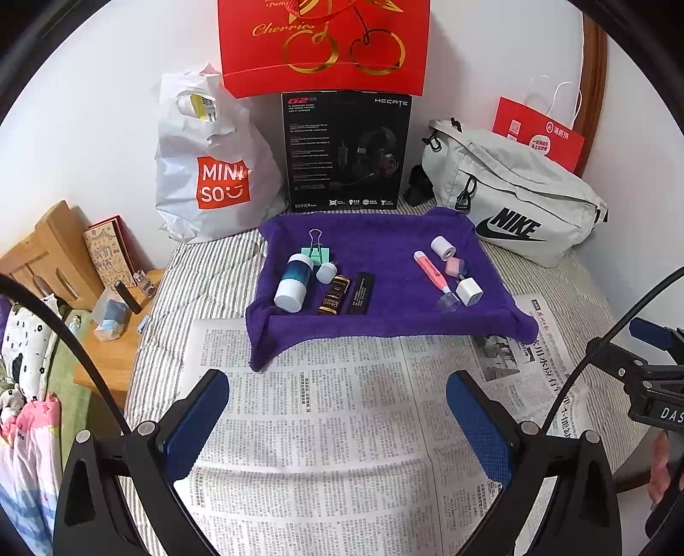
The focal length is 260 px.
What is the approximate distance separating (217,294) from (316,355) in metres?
0.18

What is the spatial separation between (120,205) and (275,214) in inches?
18.25

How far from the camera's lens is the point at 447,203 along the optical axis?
1.399 feet

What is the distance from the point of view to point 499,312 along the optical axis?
29.2 centimetres

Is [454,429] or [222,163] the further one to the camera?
[222,163]

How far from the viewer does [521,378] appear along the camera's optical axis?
0.27m

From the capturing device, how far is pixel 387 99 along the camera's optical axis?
12.78 inches

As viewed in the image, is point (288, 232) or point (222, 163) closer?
point (222, 163)

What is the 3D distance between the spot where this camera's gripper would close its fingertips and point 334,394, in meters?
0.16

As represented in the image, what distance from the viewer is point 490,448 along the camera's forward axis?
64mm

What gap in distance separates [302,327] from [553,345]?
36.7 centimetres

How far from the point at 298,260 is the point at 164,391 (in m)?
0.25

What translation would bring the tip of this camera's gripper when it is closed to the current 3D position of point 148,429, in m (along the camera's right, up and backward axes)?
(-0.060, -0.008, 0.071)

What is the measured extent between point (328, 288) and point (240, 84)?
0.34 metres

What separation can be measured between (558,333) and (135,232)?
973 mm

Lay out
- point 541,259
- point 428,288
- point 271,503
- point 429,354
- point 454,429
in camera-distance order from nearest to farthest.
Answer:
point 271,503 → point 454,429 → point 429,354 → point 428,288 → point 541,259

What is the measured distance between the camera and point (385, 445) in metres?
0.23

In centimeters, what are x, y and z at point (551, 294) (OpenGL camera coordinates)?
(38.8, 0.4, -36.0)

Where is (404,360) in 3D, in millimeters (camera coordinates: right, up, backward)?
(78, -74, -295)

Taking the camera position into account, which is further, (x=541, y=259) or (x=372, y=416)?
(x=541, y=259)

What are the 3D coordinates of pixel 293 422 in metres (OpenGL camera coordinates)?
(-0.046, -0.130, -0.248)

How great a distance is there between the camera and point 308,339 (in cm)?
31.1

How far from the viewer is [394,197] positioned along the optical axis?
47.7cm

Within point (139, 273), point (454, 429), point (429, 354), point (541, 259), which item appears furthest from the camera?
point (139, 273)

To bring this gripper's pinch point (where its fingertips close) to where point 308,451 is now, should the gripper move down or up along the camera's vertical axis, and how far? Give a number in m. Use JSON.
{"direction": "down", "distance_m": 0.118}

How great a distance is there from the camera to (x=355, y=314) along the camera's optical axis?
12.61 inches

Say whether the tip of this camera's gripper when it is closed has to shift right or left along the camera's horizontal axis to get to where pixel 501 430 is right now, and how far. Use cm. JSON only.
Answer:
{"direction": "right", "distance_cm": 5.1}
